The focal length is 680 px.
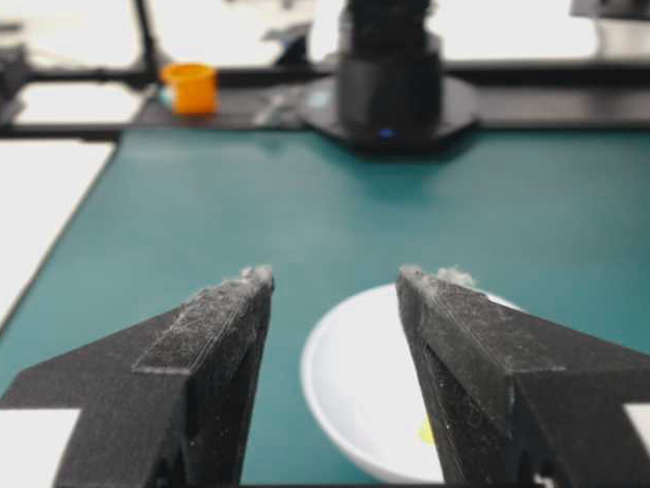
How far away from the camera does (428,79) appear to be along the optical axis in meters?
0.72

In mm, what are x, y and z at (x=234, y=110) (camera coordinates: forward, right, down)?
(843, -112, -166)

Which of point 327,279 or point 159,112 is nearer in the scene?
point 327,279

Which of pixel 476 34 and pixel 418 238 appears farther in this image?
pixel 476 34

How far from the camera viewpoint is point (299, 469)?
0.42 metres

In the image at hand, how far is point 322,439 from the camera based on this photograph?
0.45 meters

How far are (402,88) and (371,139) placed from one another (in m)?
0.06

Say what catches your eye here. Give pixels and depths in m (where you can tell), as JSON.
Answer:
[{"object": "bowl", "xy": [364, 383], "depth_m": 0.460}, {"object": "orange cup", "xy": [192, 89], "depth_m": 0.808}, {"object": "block", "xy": [426, 432]}]

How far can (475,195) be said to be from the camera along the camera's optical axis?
2.247ft

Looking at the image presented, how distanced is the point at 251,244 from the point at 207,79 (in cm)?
27.4

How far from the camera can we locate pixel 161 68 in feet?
2.98

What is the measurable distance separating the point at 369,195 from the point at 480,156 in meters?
0.15

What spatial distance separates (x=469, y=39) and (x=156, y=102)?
56.0cm

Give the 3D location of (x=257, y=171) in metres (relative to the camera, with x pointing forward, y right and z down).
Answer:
(0.736, -0.073, -0.079)

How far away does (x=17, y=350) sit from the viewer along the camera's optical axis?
51.6 centimetres

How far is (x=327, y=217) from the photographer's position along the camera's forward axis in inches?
25.95

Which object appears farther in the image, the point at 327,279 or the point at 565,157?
the point at 565,157

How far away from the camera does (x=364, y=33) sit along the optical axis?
0.71m
